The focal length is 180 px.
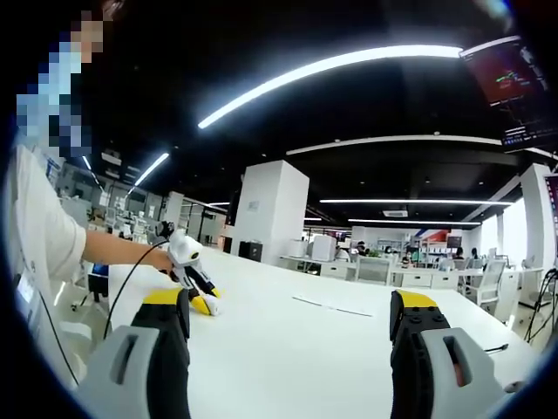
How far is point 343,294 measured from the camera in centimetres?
72.7

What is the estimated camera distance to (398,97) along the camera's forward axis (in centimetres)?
175.1

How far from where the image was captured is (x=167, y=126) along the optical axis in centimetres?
279.1

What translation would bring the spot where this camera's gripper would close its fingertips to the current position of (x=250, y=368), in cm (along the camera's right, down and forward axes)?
(-6.5, 16.2, 5.7)

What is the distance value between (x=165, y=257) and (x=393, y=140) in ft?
10.870

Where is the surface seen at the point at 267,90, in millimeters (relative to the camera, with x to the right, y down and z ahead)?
(-255, -1420, 1781)

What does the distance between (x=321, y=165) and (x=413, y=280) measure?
2.922 metres

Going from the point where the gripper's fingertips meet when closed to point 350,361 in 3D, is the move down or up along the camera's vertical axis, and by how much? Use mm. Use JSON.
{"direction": "down", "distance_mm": 192}

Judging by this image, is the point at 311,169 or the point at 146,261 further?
the point at 311,169

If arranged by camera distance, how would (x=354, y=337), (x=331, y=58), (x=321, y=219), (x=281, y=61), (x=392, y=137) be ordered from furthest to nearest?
(x=321, y=219) → (x=392, y=137) → (x=281, y=61) → (x=331, y=58) → (x=354, y=337)

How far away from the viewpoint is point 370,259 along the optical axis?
6.670ft

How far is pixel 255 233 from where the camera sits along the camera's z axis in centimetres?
352.4

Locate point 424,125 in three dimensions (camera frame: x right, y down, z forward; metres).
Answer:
(2.052, -1.338, 2.008)

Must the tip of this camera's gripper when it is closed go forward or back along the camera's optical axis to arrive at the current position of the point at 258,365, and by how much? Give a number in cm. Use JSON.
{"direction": "forward", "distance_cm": 7.0}

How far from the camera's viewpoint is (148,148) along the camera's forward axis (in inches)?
139.22

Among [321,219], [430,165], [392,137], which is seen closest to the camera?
[392,137]

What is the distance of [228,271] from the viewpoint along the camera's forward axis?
0.907 metres

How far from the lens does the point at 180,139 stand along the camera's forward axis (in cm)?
324.5

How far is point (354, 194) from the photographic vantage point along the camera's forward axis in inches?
193.34

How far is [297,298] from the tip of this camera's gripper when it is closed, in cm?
55.3

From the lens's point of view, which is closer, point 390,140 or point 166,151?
point 390,140

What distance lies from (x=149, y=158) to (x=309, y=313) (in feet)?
18.709

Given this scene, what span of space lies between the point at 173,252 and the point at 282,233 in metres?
3.214

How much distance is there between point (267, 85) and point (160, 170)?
4.810m

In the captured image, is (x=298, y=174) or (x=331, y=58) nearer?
(x=331, y=58)

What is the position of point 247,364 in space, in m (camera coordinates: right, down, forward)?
(-0.061, 0.219, 0.195)

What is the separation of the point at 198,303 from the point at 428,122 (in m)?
3.189
